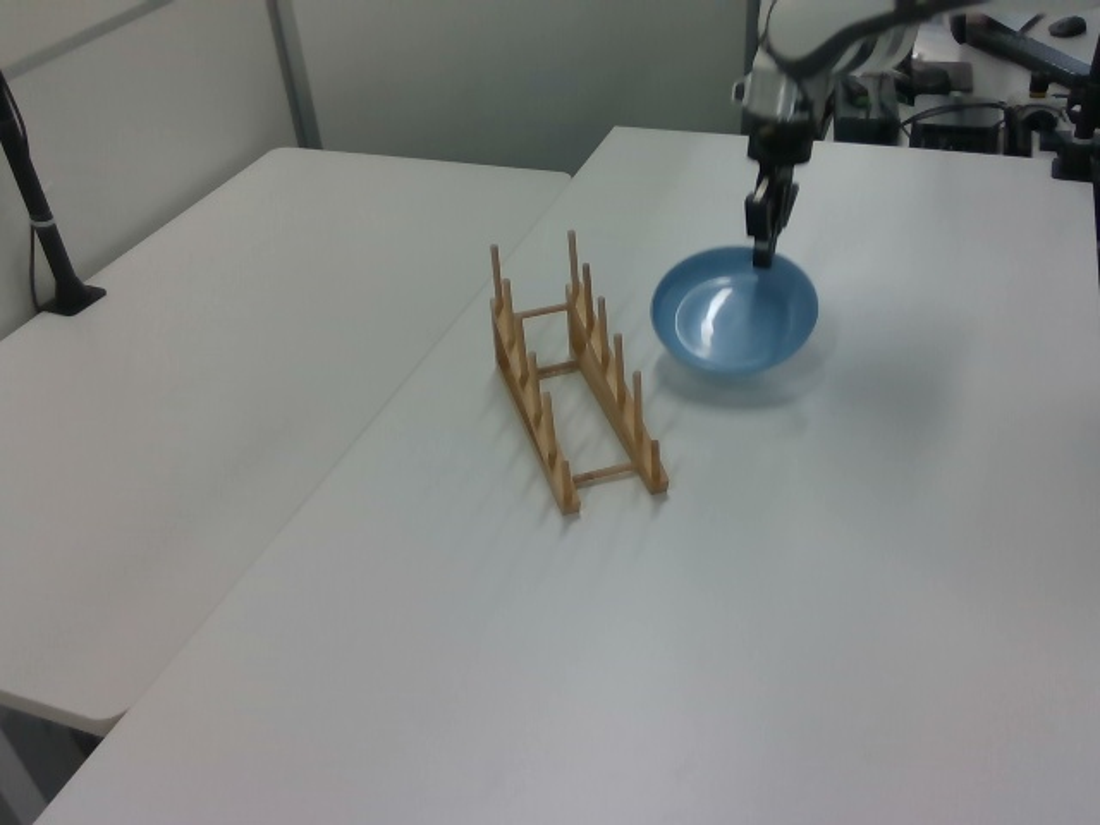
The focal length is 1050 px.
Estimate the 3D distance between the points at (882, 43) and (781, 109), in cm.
13.8
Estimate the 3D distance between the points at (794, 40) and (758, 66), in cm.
14.8
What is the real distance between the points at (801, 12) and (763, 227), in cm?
27.9
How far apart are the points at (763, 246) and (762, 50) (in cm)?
22.8
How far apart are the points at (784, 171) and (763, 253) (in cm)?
10.1
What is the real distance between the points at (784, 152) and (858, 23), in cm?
21.7
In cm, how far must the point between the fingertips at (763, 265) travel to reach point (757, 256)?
2.2
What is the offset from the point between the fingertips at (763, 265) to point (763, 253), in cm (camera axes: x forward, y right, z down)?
-2.3, -0.5, -1.2
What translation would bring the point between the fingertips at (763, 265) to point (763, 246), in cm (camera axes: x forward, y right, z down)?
-2.6, -0.5, -2.0
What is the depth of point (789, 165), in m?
1.22
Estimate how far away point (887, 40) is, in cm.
109.0
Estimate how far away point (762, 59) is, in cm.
119.3
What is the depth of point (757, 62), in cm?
120.2
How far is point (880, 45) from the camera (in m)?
1.09
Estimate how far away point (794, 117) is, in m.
1.21
